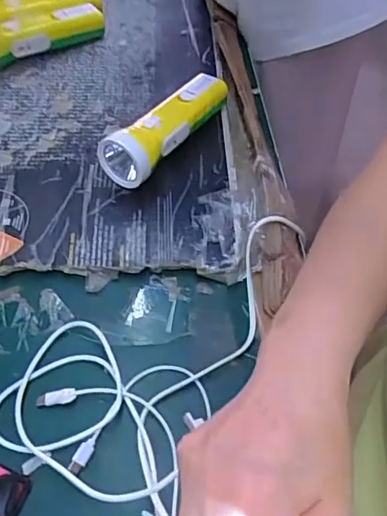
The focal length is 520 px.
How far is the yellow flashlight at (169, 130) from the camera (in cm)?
52.8
